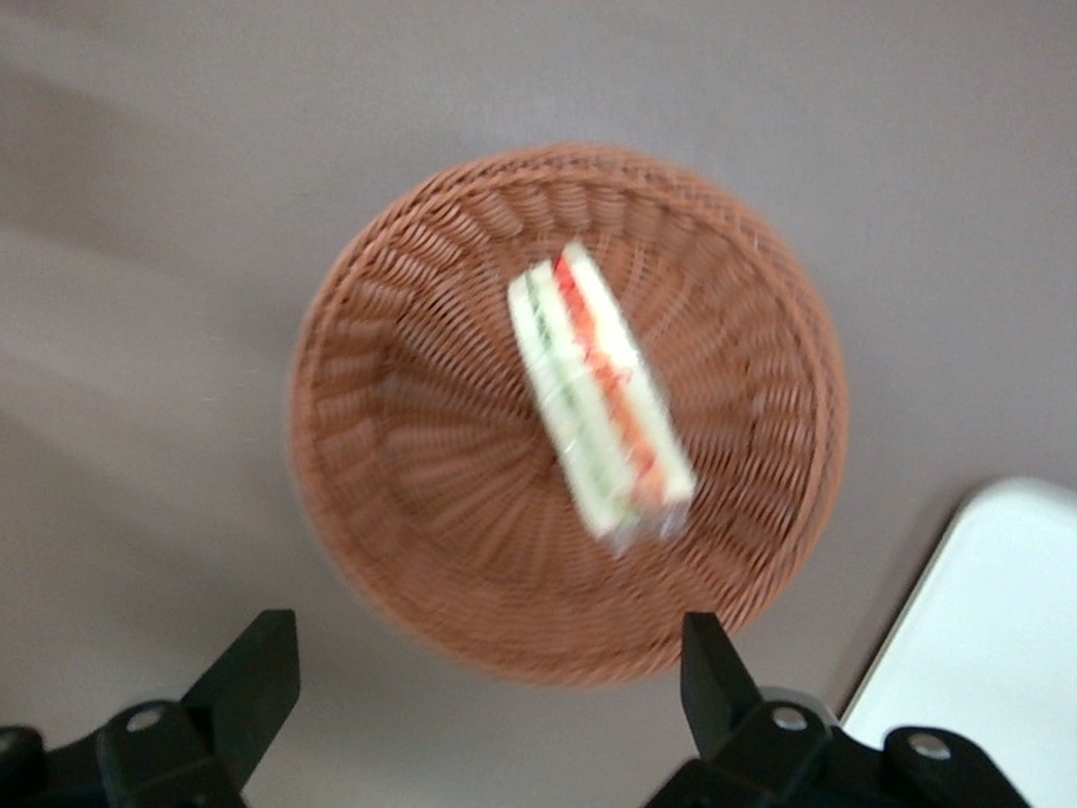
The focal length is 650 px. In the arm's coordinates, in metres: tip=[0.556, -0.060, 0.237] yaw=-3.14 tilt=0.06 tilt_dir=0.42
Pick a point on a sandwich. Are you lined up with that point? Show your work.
Sandwich: pixel (599, 394)
Going straight down, the gripper lands at: (541, 429)
Error right in the picture ~ 0.031 m
Error up in the picture ~ 0.035 m
Picture right, in the arm's axes = (cos(yaw), sin(yaw)) = (cos(-3.14), sin(-3.14)) = (-1.000, -0.002)
Picture up, in the arm's axes = (-sin(yaw), cos(yaw)) = (0.002, -1.000)
Move = error right * picture right + error up * picture up = 0.031 * (-1.000, -0.002) + 0.035 * (0.002, -1.000) = (-0.031, -0.035) m
Goal = tip + move = (0.556, -0.060) + (-0.031, -0.035) = (0.525, -0.095) m
Length of the move = sqrt((-0.031)**2 + (-0.035)**2) = 0.047 m
Lined up (within 0.02 m)? 0.047 >= 0.02, so no
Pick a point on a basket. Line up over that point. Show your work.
Basket: pixel (387, 487)
Going straight down, the gripper lands at: (541, 429)
Error right in the picture ~ -0.093 m
Error up in the picture ~ -0.036 m
Picture right, in the arm's axes = (cos(yaw), sin(yaw)) = (cos(-3.14), sin(-3.14)) = (-1.000, -0.002)
Picture up, in the arm's axes = (-sin(yaw), cos(yaw)) = (0.002, -1.000)
Move = error right * picture right + error up * picture up = -0.093 * (-1.000, -0.002) + (-0.036) * (0.002, -1.000) = (0.093, 0.036) m
Goal = tip + move = (0.556, -0.060) + (0.093, 0.036) = (0.649, -0.024) m
Length of the move = sqrt(0.093**2 + 0.036**2) = 0.100 m
Lined up before moving (within 0.02 m)? 0.100 >= 0.02, so no
